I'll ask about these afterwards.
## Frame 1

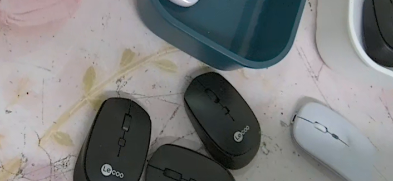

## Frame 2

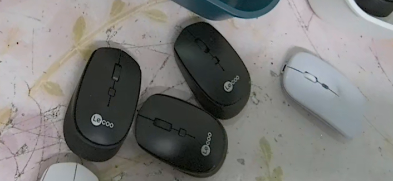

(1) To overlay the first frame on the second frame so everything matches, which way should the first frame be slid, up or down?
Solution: up
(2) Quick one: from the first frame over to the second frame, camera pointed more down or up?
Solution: down
